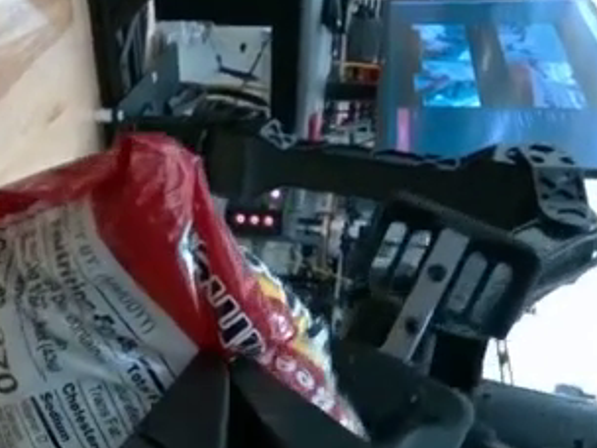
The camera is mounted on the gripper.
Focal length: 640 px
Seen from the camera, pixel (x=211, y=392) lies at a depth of 3 inches.
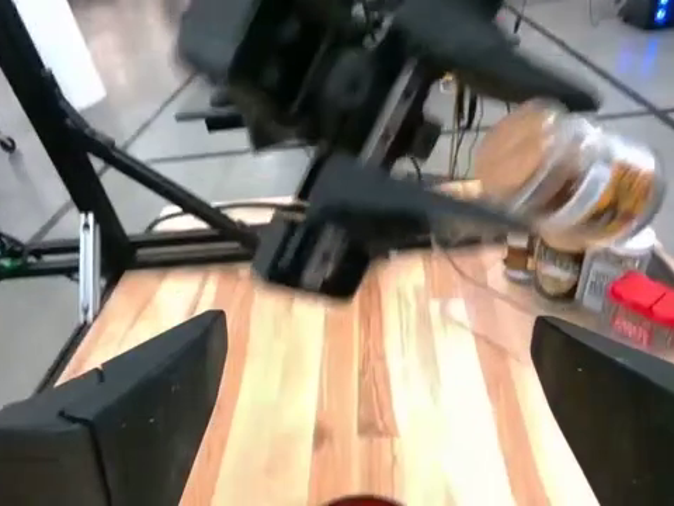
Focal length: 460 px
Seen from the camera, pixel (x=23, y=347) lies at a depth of 70 inches.
